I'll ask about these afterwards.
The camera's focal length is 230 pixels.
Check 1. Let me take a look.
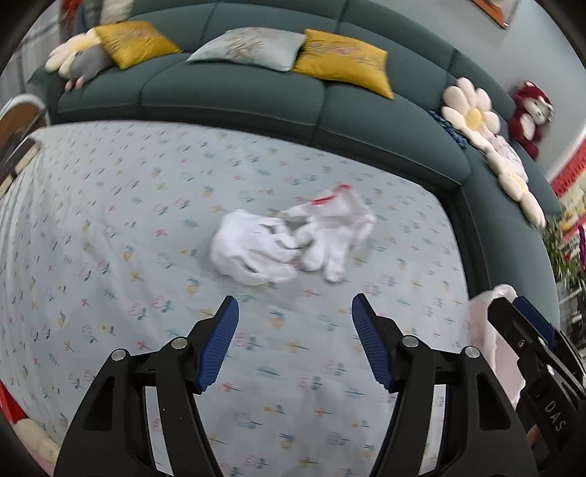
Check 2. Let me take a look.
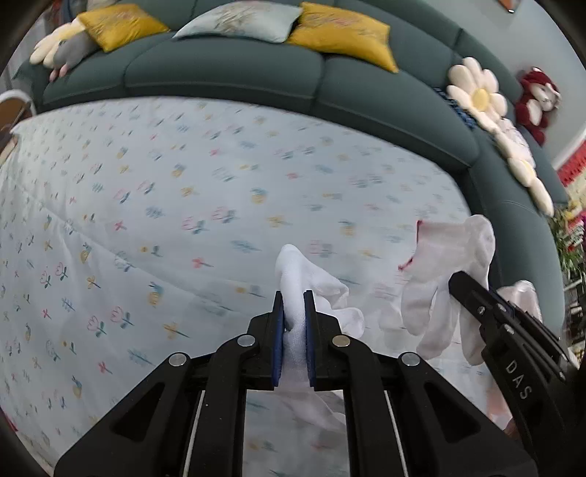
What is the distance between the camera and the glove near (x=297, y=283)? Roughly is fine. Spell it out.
Eleven centimetres
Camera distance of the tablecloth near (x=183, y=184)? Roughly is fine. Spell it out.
Twenty-one centimetres
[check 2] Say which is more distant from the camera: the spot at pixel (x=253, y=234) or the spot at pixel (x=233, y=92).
The spot at pixel (x=233, y=92)
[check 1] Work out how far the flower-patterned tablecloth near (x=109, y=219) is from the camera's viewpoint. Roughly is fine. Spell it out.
Twenty-three centimetres
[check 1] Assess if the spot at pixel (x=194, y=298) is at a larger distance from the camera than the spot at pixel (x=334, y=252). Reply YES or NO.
NO
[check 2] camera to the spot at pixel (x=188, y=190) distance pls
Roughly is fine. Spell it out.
Twenty-one centimetres
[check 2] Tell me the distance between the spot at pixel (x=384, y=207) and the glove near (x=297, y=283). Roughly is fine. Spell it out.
Nineteen centimetres
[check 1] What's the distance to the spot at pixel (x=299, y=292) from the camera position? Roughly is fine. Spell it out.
Twenty-four centimetres
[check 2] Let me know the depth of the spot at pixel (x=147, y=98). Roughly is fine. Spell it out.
Twenty-six centimetres
